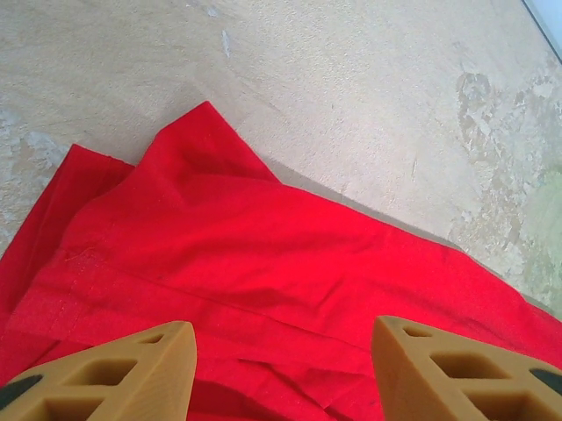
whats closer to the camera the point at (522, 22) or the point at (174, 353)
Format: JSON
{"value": "point at (174, 353)"}
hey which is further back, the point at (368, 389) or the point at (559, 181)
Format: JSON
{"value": "point at (559, 181)"}
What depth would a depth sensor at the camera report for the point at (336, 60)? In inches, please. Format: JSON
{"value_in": 8.8}
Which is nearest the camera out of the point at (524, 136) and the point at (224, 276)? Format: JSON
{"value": "point at (224, 276)"}
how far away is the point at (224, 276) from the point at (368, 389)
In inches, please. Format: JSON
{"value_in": 5.0}
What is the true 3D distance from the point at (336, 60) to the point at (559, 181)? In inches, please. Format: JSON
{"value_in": 14.1}
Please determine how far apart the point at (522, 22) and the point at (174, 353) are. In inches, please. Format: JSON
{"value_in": 18.2}
